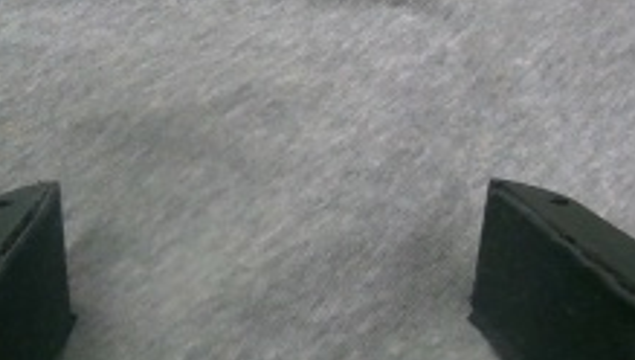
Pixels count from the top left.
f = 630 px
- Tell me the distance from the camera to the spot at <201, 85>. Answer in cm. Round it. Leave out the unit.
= 13
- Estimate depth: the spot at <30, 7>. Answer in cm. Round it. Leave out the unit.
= 13
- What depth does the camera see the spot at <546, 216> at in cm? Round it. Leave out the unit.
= 9
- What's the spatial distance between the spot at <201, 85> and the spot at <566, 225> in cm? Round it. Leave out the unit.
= 7
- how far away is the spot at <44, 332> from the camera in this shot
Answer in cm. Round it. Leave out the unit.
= 8
